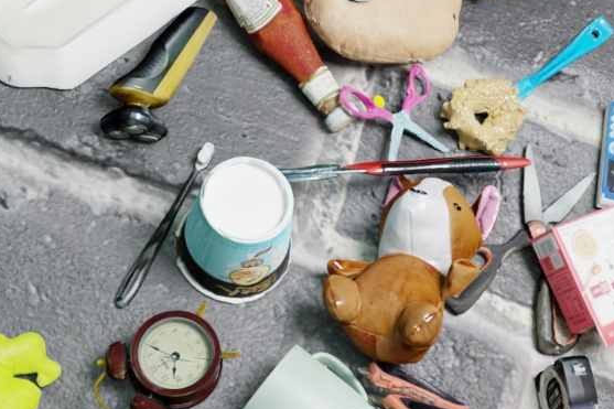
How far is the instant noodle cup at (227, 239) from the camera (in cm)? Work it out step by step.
Edges: (234, 157), (234, 303)
Real size: about 13.0 cm
Size in the image = 303 - 157 = 146 px
Focal length: about 1010 px
Distance = focal length * real size / size in the image = 1010 * 13.0 / 146 = 89.9 cm
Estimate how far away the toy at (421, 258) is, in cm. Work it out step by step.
Edges: (491, 185), (375, 361)
Real size: about 19.4 cm
Size in the image = sqrt((491 - 375)^2 + (361 - 185)^2) = 211 px
Distance = focal length * real size / size in the image = 1010 * 19.4 / 211 = 92.9 cm
